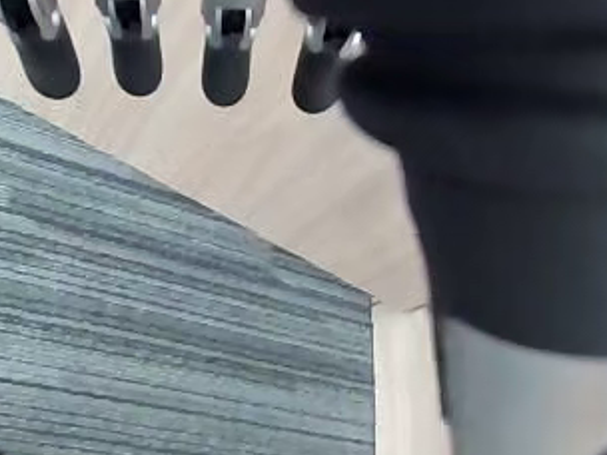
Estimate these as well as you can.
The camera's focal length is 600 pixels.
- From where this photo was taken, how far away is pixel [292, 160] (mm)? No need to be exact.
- 407mm
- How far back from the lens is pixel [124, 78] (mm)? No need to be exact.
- 165mm
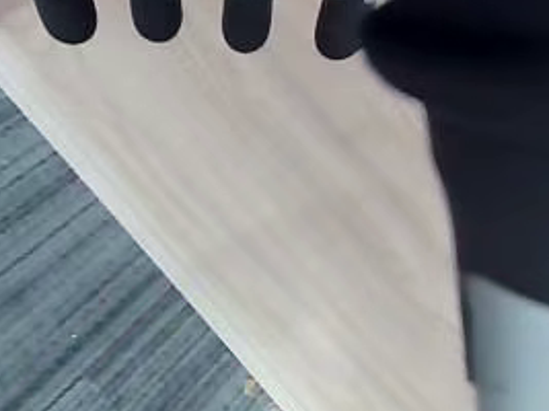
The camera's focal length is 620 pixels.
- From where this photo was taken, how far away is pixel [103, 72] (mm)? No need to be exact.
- 573mm
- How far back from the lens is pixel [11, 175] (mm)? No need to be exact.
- 574mm
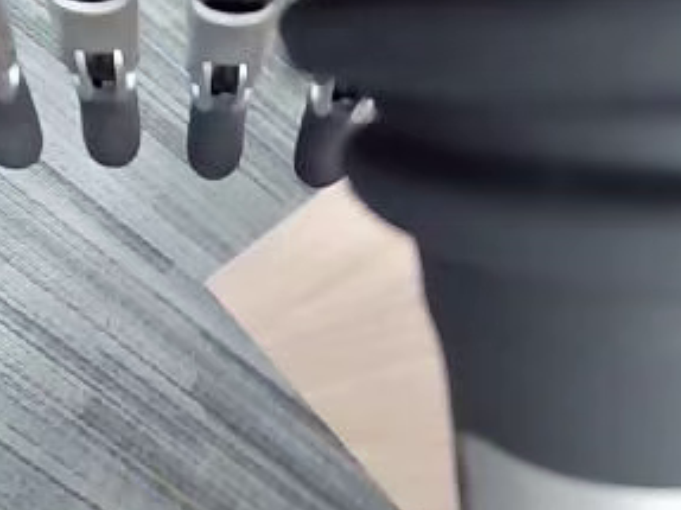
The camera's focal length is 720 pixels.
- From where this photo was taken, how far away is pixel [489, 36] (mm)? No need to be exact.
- 43mm
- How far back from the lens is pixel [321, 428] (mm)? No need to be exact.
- 703mm
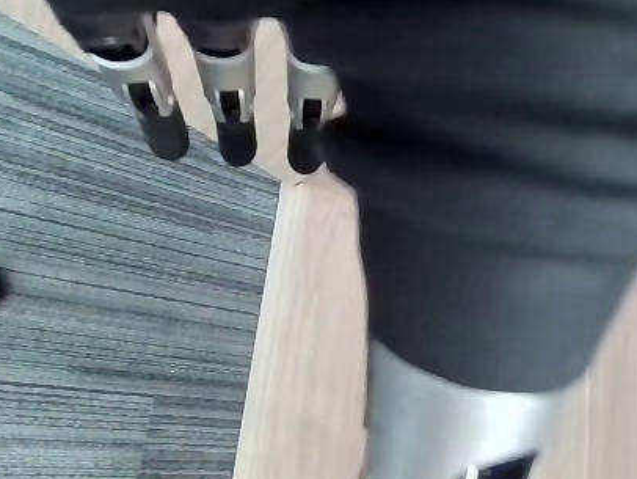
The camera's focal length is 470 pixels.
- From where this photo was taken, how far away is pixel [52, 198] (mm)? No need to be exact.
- 530mm
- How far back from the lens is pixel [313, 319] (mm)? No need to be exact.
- 605mm
